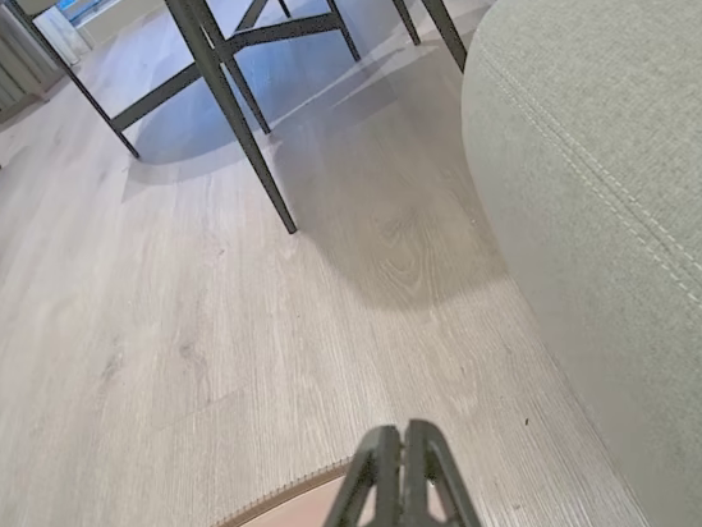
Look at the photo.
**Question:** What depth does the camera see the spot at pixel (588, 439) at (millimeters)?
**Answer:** 540 mm

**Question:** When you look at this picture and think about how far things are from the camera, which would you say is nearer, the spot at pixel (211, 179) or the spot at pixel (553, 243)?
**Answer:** the spot at pixel (553, 243)

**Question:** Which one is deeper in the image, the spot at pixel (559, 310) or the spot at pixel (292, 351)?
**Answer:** the spot at pixel (292, 351)

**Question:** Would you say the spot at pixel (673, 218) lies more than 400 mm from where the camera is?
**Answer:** no

